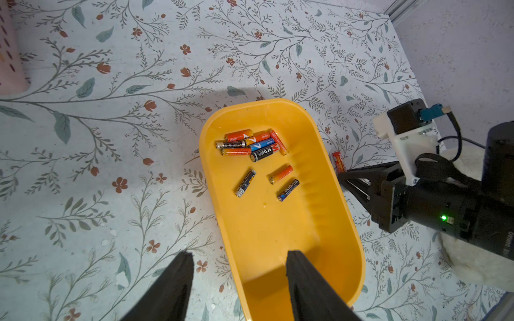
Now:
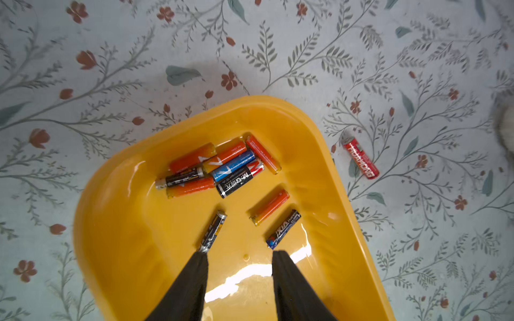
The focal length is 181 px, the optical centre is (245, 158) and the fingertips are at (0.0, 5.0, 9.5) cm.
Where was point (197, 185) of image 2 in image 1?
[240, 150]
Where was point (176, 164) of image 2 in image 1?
[229, 136]
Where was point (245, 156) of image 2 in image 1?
[269, 140]
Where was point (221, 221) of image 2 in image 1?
[253, 175]
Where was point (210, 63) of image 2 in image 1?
[250, 89]
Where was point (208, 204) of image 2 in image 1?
[244, 165]
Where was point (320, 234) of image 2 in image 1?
[311, 195]
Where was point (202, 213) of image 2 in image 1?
[240, 170]
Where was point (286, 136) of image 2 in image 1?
[294, 129]
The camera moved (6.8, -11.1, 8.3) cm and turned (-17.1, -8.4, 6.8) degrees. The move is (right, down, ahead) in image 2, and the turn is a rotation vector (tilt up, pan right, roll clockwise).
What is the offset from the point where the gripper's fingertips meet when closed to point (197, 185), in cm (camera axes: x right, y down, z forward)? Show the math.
Same point in image 1: (240, 150)
Lens distortion: small
Without the rotation = (240, 150) rotated by (17.1, 8.4, -6.8) degrees = (263, 92)
Disparity in y = 92 - 185 = -93 px
Pixels from centre = 92 - 158 = -66 px
Depth = (focal length * move down - pixels from centre * move ahead) / disparity = (181 * (-11.1) - (-66) * 8.3) / (-93) = (-2009.1 - (-547.8)) / (-93) = -1461.3 / (-93) = 15.7 cm
Right of the camera = (x - centre x) * depth / focal length = (197 - 245) * 15.7 / 181 = -4.2 cm
Down from the camera = (y - centre y) * depth / focal length = (185 - 158) * 15.7 / 181 = 2.3 cm
Offset = (right, down, depth) - fingertips = (-4.2, 2.3, 15.7) - (0.0, 5.0, 9.5) = (-4.2, -2.7, 6.2) cm
Would the fingertips close on that exact spot? no
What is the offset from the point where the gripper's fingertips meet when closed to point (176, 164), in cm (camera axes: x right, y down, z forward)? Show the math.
Same point in image 1: (229, 136)
Lens distortion: small
Without the rotation = (229, 136) rotated by (17.1, 8.4, -6.8) degrees = (249, 78)
Disparity in y = 78 - 164 = -86 px
Pixels from centre = 78 - 158 = -80 px
Depth = (focal length * move down - pixels from centre * move ahead) / disparity = (181 * (-11.1) - (-80) * 8.3) / (-86) = (-2009.1 - (-664)) / (-86) = -1345.1 / (-86) = 15.6 cm
Right of the camera = (x - centre x) * depth / focal length = (176 - 245) * 15.6 / 181 = -5.9 cm
Down from the camera = (y - centre y) * depth / focal length = (164 - 158) * 15.6 / 181 = 0.5 cm
Offset = (right, down, depth) - fingertips = (-5.9, 0.5, 15.6) - (0.0, 5.0, 9.5) = (-5.9, -4.5, 6.1) cm
Would the fingertips close on that exact spot? no
